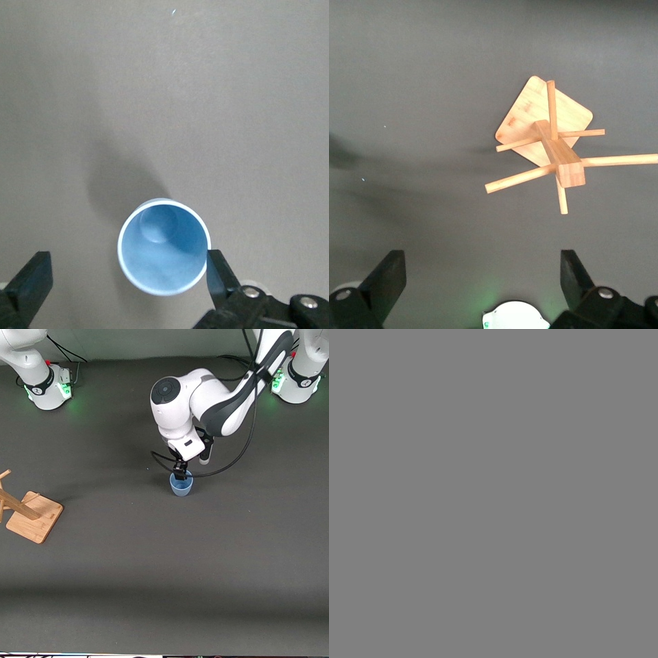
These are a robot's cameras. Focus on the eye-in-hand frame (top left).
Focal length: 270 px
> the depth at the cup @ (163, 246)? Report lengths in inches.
Approx. 11.9 inches.
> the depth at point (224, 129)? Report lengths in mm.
Approx. 334 millimeters.
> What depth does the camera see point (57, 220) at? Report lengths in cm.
Approx. 31.5 centimeters.
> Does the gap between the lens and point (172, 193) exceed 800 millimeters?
No.
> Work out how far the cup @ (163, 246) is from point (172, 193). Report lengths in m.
Approx. 0.064 meters.
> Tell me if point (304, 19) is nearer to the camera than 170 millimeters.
No.
